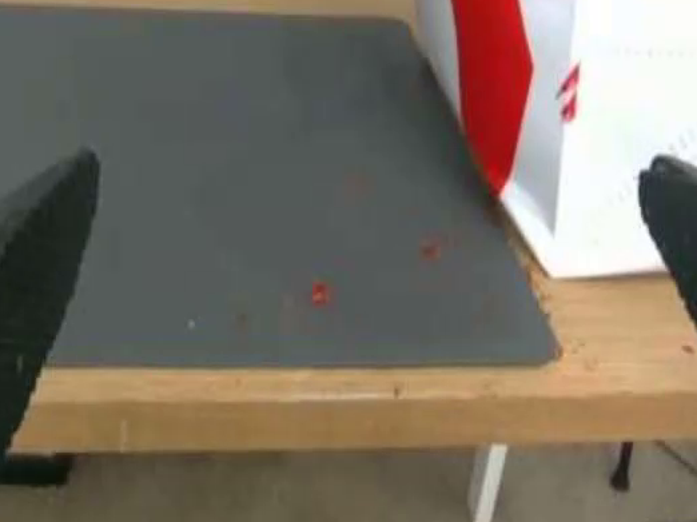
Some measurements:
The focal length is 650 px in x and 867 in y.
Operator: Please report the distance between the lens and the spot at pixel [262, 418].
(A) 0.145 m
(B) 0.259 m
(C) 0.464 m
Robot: (B) 0.259 m
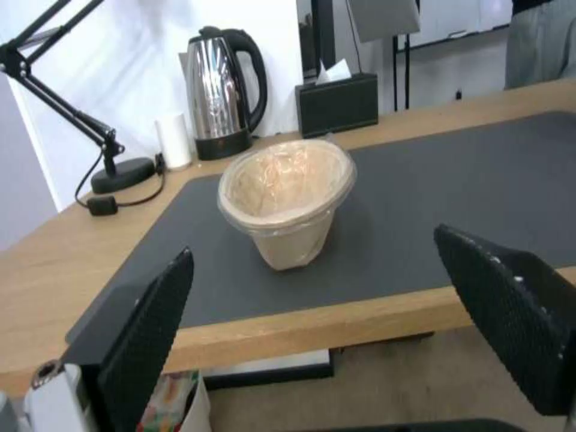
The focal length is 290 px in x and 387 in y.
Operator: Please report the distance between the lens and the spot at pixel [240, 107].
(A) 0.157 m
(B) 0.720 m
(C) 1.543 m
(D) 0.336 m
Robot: (B) 0.720 m
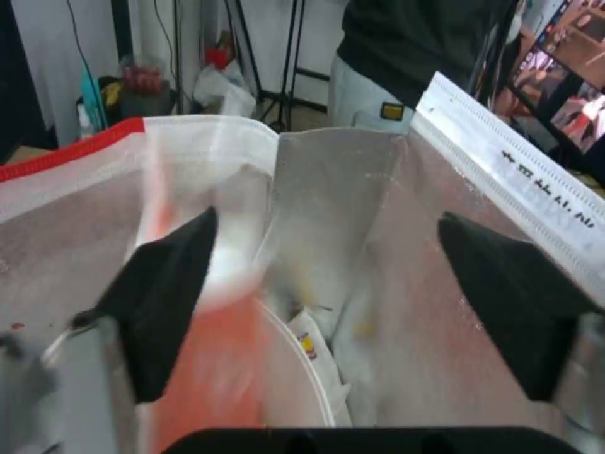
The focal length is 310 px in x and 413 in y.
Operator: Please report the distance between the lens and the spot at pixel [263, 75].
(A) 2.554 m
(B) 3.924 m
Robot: (A) 2.554 m
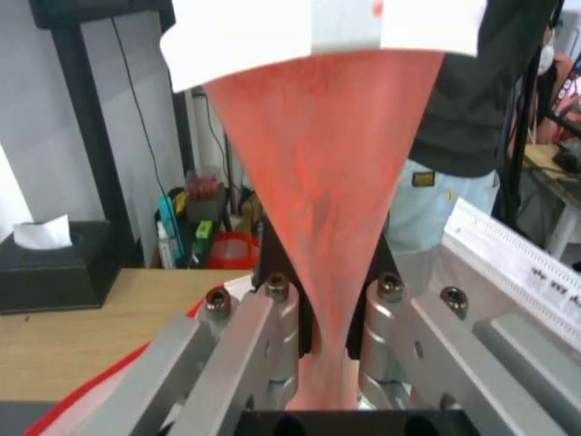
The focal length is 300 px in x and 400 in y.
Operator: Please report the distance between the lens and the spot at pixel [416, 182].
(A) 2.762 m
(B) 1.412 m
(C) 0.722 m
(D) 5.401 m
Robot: (C) 0.722 m
